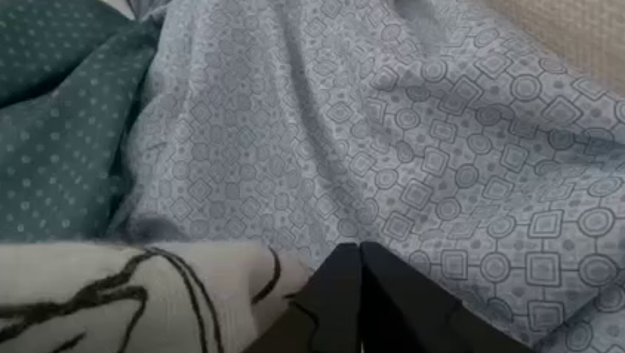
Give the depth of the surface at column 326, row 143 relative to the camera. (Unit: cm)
17 centimeters

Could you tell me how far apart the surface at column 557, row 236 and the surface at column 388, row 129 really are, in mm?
57 millimeters

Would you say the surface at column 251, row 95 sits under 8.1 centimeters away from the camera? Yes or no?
no

